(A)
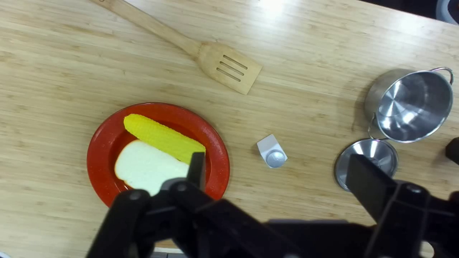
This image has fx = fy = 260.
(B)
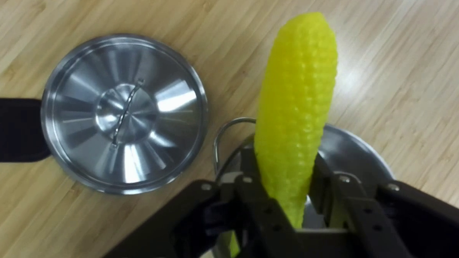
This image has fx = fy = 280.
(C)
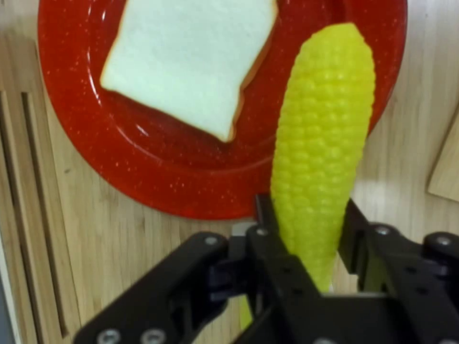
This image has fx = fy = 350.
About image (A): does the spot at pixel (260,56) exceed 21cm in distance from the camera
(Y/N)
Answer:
Y
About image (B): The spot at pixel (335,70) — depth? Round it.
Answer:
Approximately 13cm.
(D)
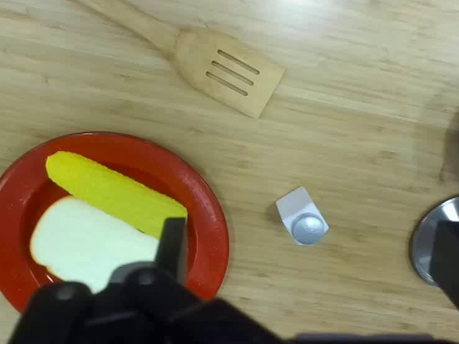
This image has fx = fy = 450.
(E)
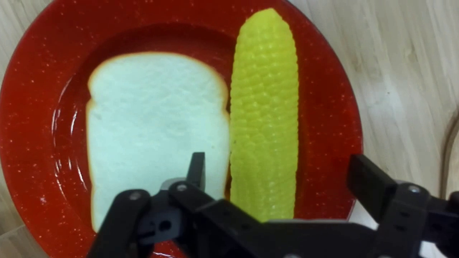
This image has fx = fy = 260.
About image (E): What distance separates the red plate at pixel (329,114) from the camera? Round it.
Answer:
The camera is 16cm from the red plate at pixel (329,114).
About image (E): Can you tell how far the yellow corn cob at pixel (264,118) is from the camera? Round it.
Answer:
Somewhere near 14cm.
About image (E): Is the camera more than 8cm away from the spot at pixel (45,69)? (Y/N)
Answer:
Y
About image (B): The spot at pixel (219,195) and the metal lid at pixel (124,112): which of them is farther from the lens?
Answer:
The metal lid at pixel (124,112) is more distant.
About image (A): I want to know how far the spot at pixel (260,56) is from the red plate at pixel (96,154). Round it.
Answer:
The distance is about 33cm.
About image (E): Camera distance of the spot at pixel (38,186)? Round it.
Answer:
Roughly 20cm from the viewpoint.
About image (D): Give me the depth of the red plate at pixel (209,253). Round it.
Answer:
Maybe 49cm.
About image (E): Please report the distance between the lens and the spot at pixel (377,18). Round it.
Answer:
That's 17cm.
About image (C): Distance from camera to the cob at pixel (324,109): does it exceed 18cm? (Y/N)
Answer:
N
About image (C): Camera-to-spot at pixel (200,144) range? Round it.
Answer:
That's 27cm.
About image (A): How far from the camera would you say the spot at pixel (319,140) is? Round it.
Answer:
The camera is 50cm from the spot at pixel (319,140).
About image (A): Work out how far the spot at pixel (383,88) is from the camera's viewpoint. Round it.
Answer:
Approximately 44cm.
